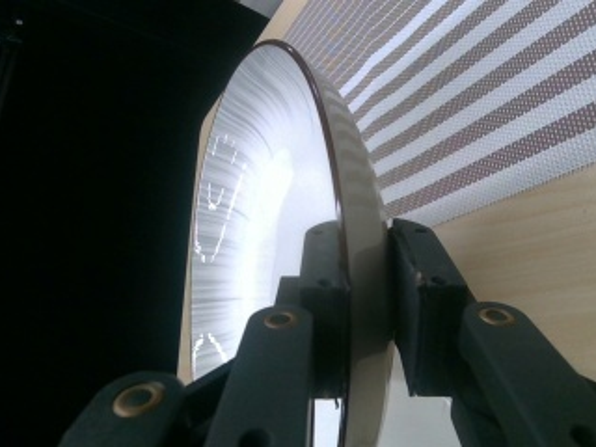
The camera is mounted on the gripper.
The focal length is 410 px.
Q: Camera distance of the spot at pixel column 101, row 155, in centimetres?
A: Its depth is about 140.5 centimetres.
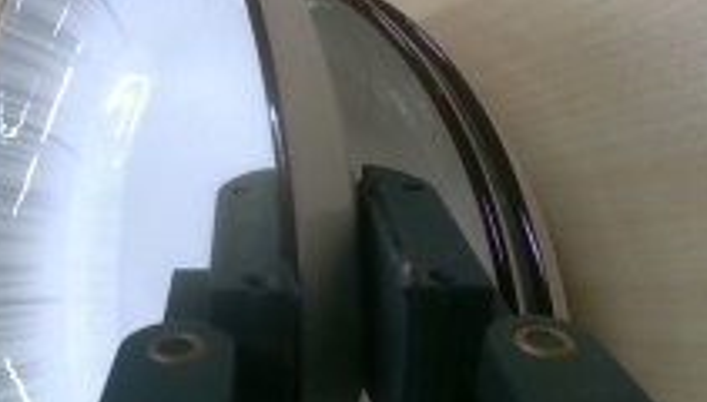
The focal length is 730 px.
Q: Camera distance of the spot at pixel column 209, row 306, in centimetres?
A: Its depth is about 7.5 centimetres.
